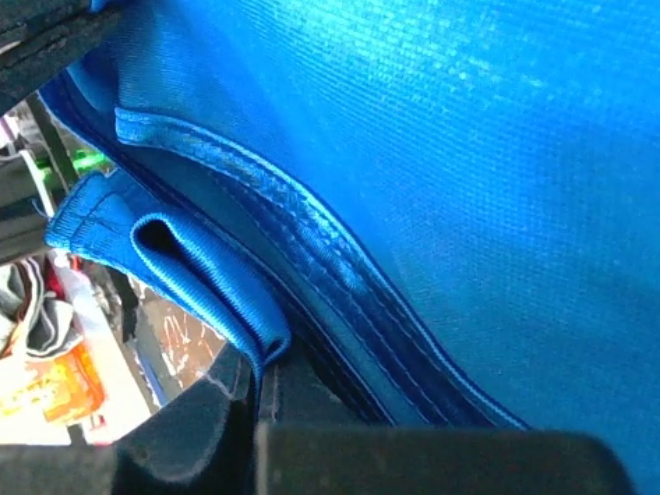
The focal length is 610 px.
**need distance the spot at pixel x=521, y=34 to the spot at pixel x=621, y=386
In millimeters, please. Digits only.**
45

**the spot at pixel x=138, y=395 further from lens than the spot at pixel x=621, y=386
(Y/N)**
Y.

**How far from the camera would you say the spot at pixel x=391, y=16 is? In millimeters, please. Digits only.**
80

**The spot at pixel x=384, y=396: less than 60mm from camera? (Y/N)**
N.

